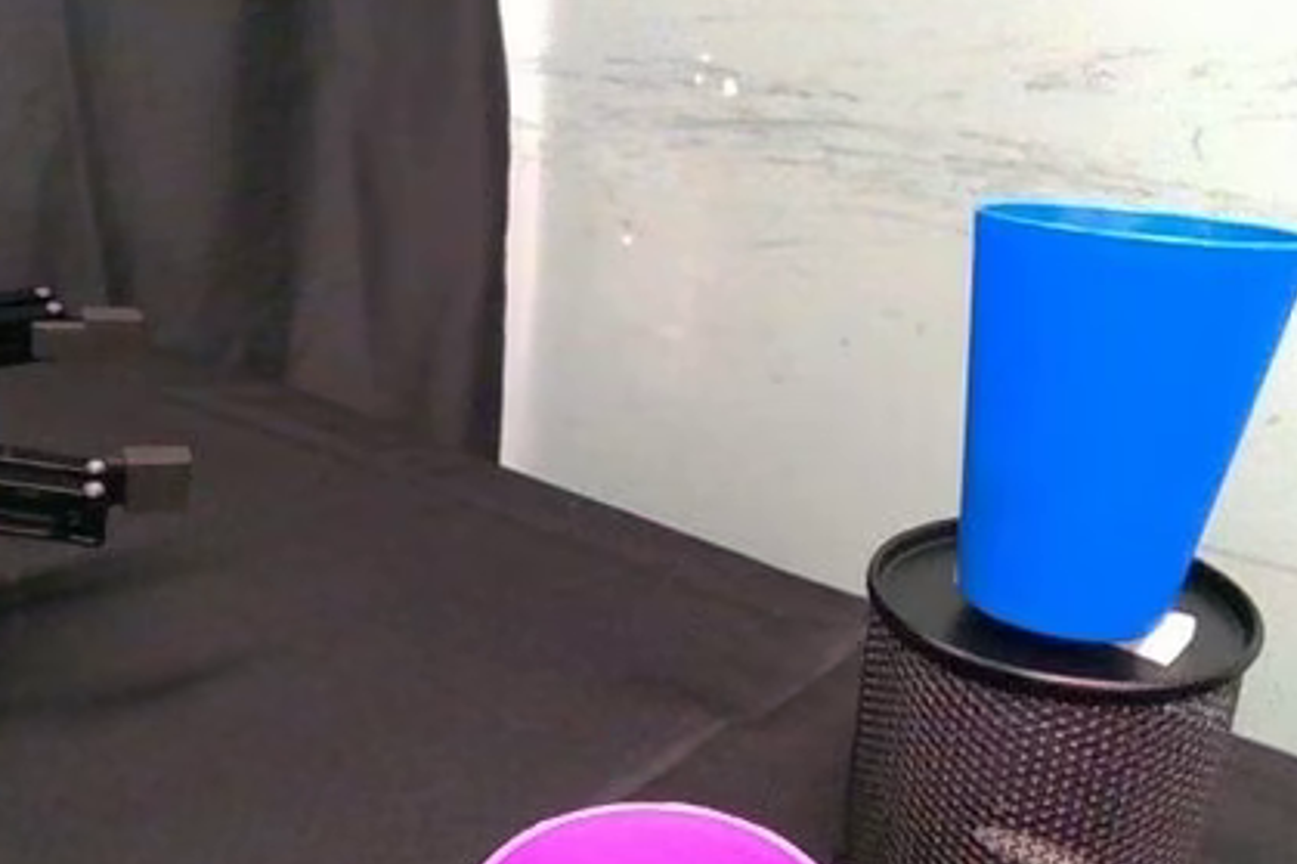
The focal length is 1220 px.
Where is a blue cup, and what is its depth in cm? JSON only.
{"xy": [1128, 329], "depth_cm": 21.6}
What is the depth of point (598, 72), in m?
0.91
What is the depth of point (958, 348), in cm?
76.3
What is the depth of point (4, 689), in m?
0.41
